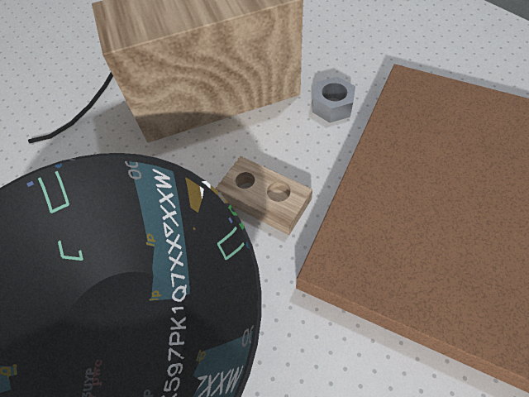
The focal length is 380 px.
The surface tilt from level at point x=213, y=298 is 50 degrees.
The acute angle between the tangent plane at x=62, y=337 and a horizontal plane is 2 degrees.
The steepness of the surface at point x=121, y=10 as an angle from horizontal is 0 degrees.
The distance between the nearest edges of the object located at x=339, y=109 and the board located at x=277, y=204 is 7 cm.
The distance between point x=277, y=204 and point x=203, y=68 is 11 cm.
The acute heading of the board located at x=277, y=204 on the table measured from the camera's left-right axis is 31 degrees.
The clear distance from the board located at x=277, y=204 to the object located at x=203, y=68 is 5 cm.
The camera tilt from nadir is 31 degrees.
